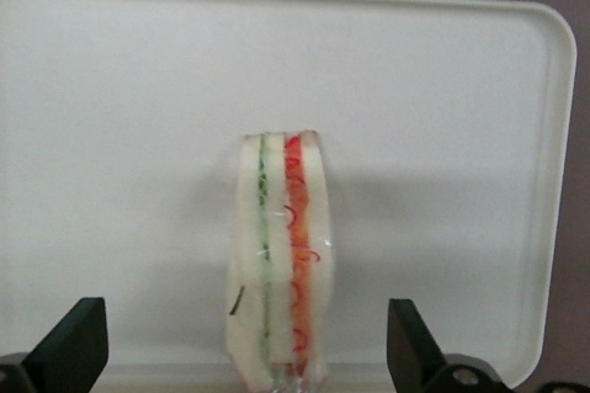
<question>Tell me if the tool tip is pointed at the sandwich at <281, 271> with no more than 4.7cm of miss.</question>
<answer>Yes</answer>
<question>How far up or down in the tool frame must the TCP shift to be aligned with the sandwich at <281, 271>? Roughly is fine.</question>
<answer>Down: 2cm</answer>
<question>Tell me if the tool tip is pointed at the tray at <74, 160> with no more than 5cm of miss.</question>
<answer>No</answer>
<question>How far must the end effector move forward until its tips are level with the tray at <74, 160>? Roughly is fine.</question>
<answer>14cm</answer>
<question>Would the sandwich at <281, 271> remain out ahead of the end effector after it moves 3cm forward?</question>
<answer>Yes</answer>
